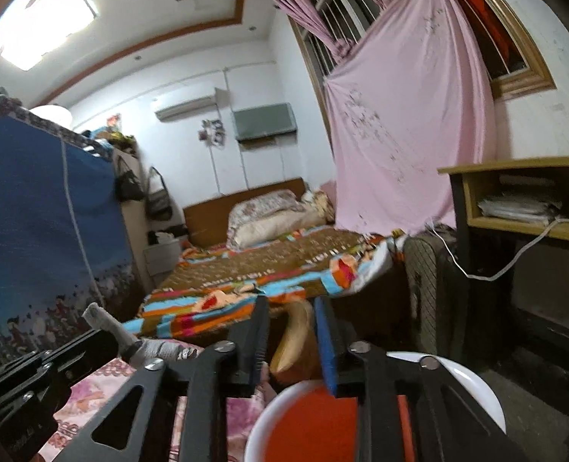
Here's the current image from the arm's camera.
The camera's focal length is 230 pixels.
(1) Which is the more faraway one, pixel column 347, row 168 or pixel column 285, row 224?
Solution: That would be pixel column 285, row 224.
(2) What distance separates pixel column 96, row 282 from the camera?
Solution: It's 105 centimeters away.
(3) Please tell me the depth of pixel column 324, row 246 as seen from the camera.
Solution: Pixel column 324, row 246 sits about 134 centimeters away.
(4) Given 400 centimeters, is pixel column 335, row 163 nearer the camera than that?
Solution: yes
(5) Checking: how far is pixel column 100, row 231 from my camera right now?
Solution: 126 centimeters.
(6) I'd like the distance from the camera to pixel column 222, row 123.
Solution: That's 251 centimeters.
